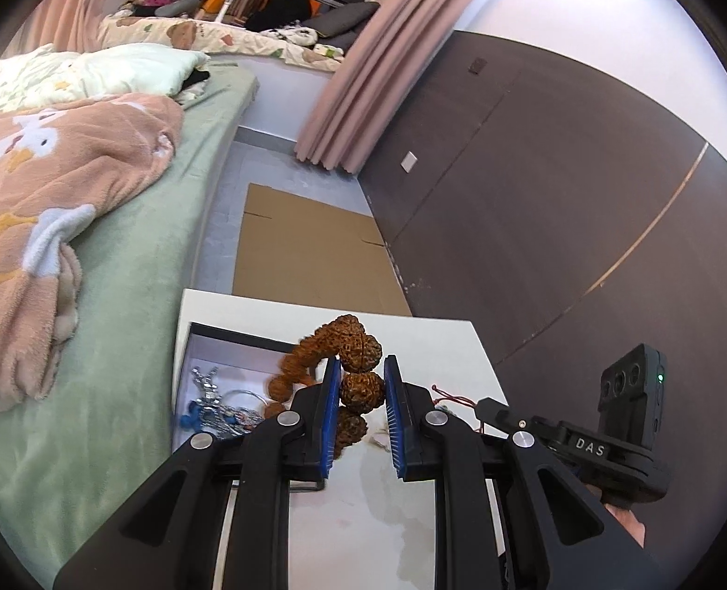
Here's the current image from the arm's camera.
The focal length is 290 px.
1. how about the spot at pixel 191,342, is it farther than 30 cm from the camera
no
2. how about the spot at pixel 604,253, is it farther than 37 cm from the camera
yes
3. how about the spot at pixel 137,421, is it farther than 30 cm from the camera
no
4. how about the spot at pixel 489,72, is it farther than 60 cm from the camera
yes
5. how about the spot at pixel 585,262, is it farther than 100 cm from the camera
no
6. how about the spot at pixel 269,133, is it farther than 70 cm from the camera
yes
